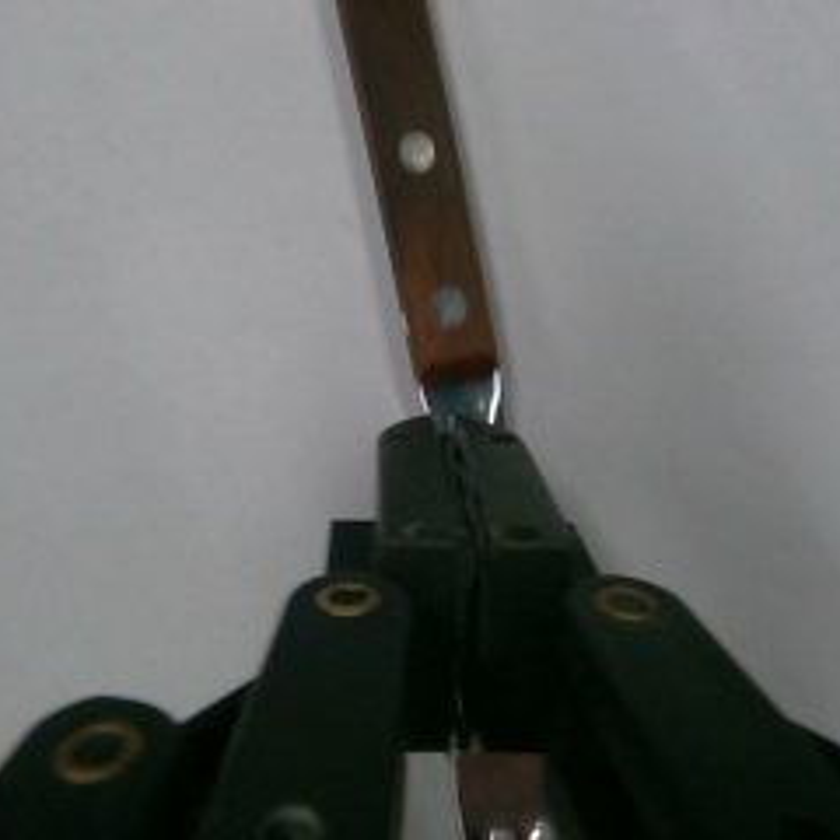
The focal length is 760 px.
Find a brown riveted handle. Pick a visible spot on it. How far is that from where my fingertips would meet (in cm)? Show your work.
Where the fingertips would meet: at (427, 464), depth ≈ 11.2 cm
Brown riveted handle: at (397, 99), depth ≈ 10.4 cm
Ahead = object depth − fingertip depth = 10.4 − 11.2 = -0.8 cm
Right of the fingertips ≈ -0.5 cm
Down from the fingertips ≈ -5.0 cm
Total distance = √(ahead² + right² + down²) = √((-0.8)² + (-0.5)² + (-5.0)²) = 5.1 cm
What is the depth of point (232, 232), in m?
0.12
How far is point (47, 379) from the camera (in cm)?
12.0
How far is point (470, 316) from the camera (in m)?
0.10
